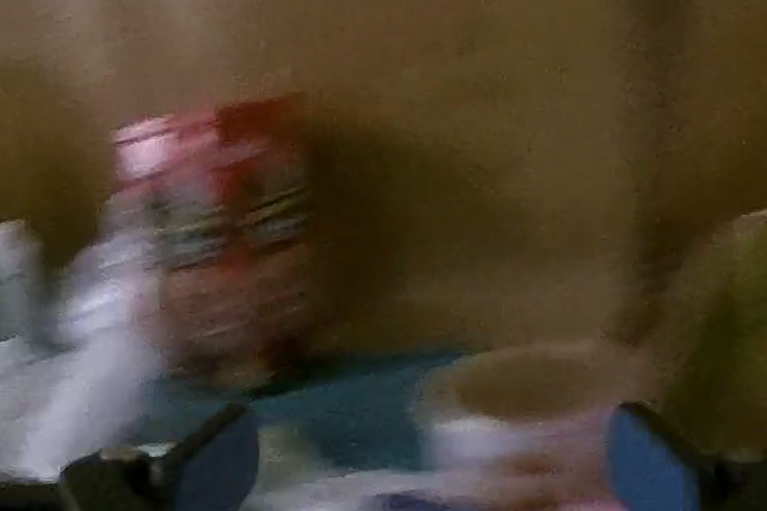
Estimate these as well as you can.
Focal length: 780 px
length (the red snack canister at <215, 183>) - 6.9 in
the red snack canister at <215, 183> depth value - 18.0 in
